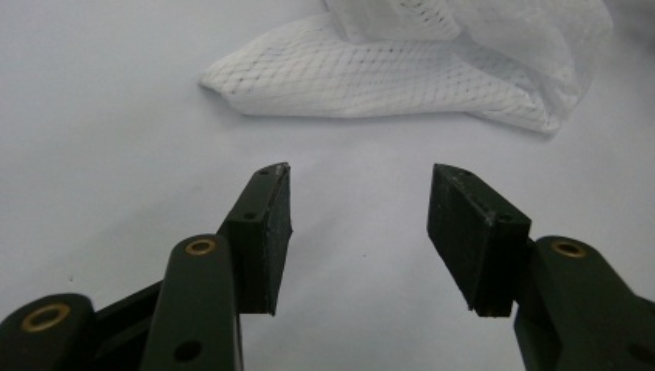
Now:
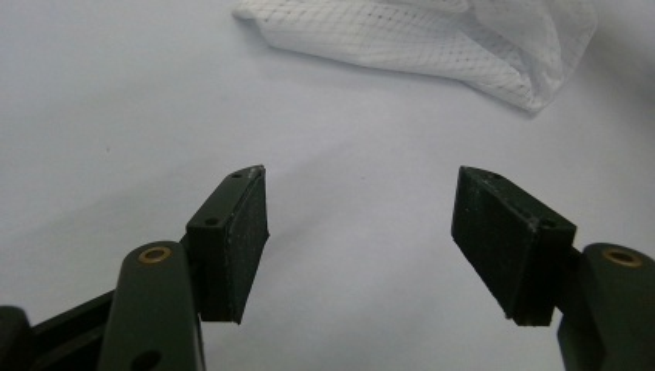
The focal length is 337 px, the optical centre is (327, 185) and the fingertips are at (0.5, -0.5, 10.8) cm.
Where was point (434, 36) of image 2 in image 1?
[427, 66]
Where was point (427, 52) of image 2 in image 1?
[421, 89]
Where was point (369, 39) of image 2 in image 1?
[353, 88]
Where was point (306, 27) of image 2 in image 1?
[280, 90]
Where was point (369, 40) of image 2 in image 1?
[354, 89]
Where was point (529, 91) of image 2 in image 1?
[542, 113]
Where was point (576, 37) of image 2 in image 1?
[591, 45]
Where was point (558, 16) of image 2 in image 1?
[565, 26]
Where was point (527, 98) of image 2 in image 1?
[541, 121]
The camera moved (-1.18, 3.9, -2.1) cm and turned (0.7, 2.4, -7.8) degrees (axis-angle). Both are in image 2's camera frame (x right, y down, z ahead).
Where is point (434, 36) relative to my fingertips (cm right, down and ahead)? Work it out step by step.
Match in image 1: (427, 66)
Lens distortion: small
With the camera's turn undone = (427, 66) rotated by (-0.7, -2.4, 7.8) degrees = (426, 85)
Parallax in y = 85 − 36 = 49 px
Pixels from centre = 85 − 185 = -100 px
Depth = (focal length × move down − pixels from centre × move ahead) ÷ parallax = (337 × 3.9 − (-100) × (-2.1)) ÷ 49 = (1314.3 − 210) ÷ 49 = 1104.3 ÷ 49 = 22.5 cm
Right of the camera = (x − centre x) × depth ÷ focal length = (434 − 327) × 22.5 ÷ 337 = 7.1 cm
Down from the camera = (y − centre y) × depth ÷ focal length = (36 − 185) × 22.5 ÷ 337 = -9.9 cm
Offset = (right, down, depth) − fingertips = (7.1, -9.9, 22.5) − (0.5, -0.5, 10.8) = (6.6, -9.4, 11.7) cm
Would the fingertips close on that exact spot? no
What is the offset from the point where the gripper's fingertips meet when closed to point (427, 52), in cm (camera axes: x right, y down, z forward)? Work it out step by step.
Match in image 1: (421, 89)
Lens distortion: small
With the camera's turn undone = (421, 89) rotated by (-0.7, -2.4, 7.8) degrees = (417, 107)
Parallax in y = 107 − 52 = 55 px
Pixels from centre = 107 − 185 = -78 px
Depth = (focal length × move down − pixels from centre × move ahead) ÷ parallax = (337 × 3.9 − (-78) × (-2.1)) ÷ 55 = (1314.3 − 163.8) ÷ 55 = 1150.5 ÷ 55 = 20.9 cm
Right of the camera = (x − centre x) × depth ÷ focal length = (427 − 327) × 20.9 ÷ 337 = 6.2 cm
Down from the camera = (y − centre y) × depth ÷ focal length = (52 − 185) × 20.9 ÷ 337 = -8.2 cm
Offset = (right, down, depth) − fingertips = (6.2, -8.2, 20.9) − (0.5, -0.5, 10.8) = (5.7, -7.7, 10.1) cm
Would the fingertips close on that exact spot? no
